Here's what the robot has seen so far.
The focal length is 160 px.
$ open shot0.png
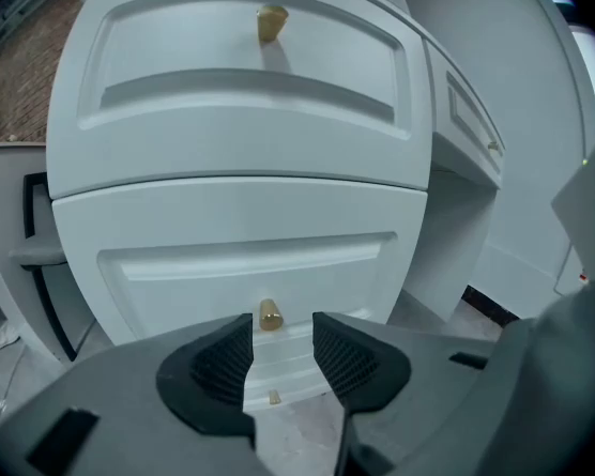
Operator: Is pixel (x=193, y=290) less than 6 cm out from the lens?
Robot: no
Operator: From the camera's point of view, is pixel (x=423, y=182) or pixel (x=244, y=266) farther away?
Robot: pixel (x=423, y=182)
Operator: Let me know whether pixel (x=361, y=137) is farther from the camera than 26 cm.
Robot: no
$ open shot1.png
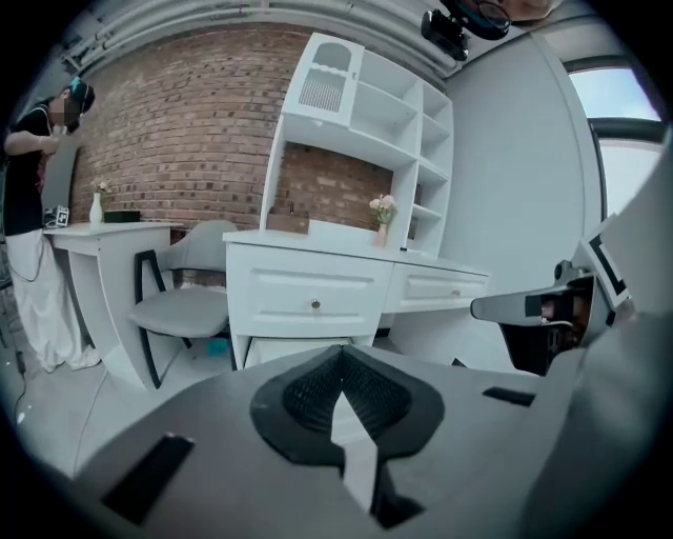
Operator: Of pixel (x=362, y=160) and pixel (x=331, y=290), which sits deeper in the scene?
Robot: pixel (x=362, y=160)
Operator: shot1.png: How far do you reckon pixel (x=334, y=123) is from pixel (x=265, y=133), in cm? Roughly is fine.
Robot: 49 cm
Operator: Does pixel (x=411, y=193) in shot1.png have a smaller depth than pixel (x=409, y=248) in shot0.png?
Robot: no
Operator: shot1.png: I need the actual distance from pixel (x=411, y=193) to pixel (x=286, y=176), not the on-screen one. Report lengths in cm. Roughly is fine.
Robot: 71 cm
